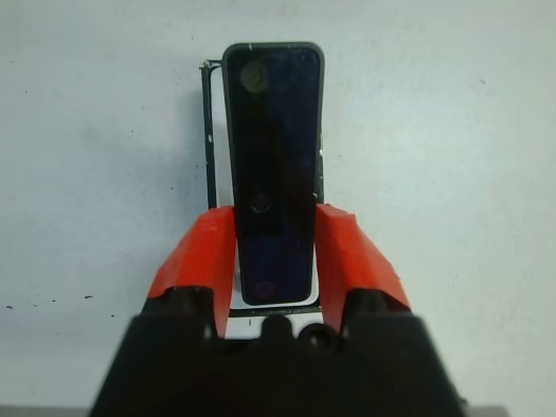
<question>Tell me how far into the scene the point at <243, 98> sits, measured from the camera.</question>
<answer>approximately 10.3 cm</answer>
<question>Guess how far the point at <42, 56> is from the lens.</question>
<answer>approximately 15.0 cm</answer>
<question>How much distance lies between the point at <163, 174> and the point at <400, 88>, point to point?</question>
<answer>approximately 12.4 cm</answer>
<question>From the camera, how far is the point at <233, 94>?</question>
<answer>approximately 10.2 cm</answer>
